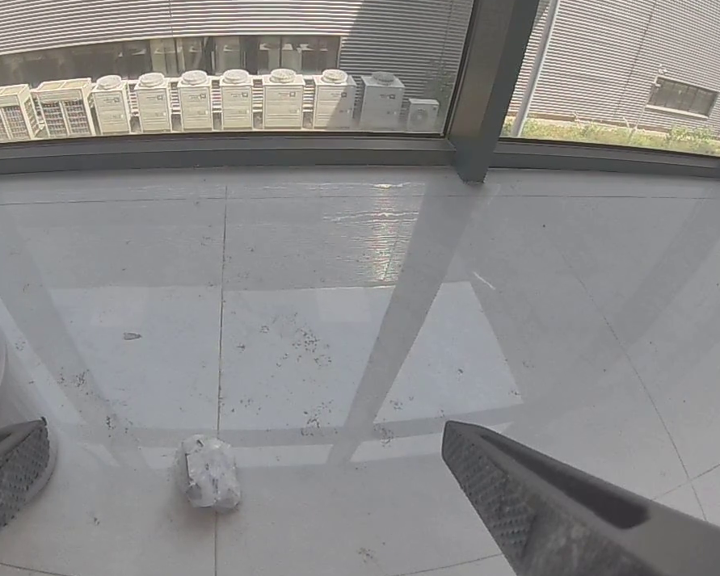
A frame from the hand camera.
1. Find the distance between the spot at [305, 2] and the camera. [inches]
32.2
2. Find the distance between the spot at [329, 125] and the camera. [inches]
41.7
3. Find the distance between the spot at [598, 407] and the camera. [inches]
28.1
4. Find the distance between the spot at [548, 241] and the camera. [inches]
38.7
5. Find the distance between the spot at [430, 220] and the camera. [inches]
37.9
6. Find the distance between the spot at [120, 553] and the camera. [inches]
17.2
